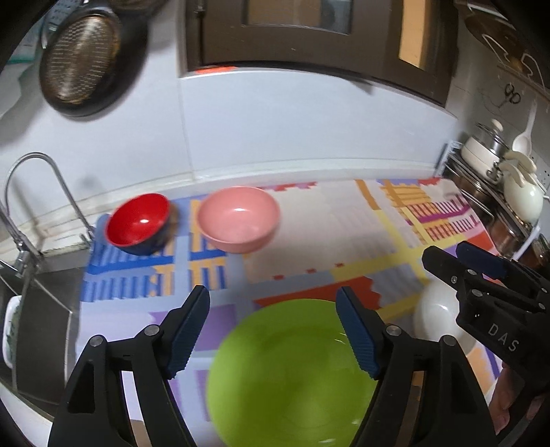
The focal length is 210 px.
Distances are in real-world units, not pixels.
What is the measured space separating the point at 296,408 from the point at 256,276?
0.606 ft

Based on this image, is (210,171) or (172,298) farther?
(210,171)

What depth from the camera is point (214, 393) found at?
0.531 feet

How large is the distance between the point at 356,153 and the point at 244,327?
423 millimetres

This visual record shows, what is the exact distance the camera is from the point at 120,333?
0.211m

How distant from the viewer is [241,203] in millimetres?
352

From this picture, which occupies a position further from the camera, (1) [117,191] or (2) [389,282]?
(1) [117,191]

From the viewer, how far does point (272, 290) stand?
0.914 ft

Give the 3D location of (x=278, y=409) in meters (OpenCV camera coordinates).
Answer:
(0.006, 0.188, 0.168)

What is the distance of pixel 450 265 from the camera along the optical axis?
0.339 feet

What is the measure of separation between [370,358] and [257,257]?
25.7cm

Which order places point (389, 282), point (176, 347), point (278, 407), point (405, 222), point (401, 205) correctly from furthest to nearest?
point (401, 205) → point (405, 222) → point (389, 282) → point (278, 407) → point (176, 347)

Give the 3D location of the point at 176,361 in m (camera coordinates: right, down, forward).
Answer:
(-0.037, 0.049, 0.064)

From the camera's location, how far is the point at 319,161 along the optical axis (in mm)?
424

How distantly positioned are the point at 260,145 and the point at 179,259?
9.76 inches

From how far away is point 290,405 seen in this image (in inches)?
6.77

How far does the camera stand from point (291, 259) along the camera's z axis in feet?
1.031

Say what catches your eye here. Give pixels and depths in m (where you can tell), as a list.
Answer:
- red bowl [139, 224]: 0.318 m
- curved tap [65, 188]
- lime green plate [289, 375]: 0.196 m
- pink bowl [240, 218]: 0.349 m
- cream kettle [523, 196]
- white bowl [437, 320]: 0.236 m
